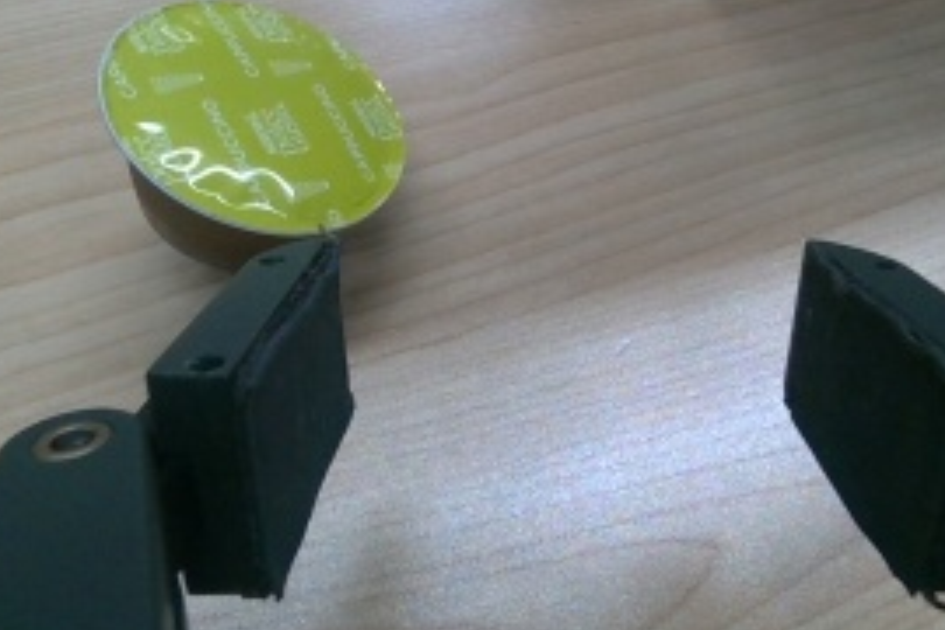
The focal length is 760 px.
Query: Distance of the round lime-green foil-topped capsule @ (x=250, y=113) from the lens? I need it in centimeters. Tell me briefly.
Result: The round lime-green foil-topped capsule @ (x=250, y=113) lies at roughly 13.4 cm from the camera.
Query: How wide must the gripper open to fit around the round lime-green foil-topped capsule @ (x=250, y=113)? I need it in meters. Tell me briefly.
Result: To grasp the round lime-green foil-topped capsule @ (x=250, y=113), the gripper must open about 0.052 m.
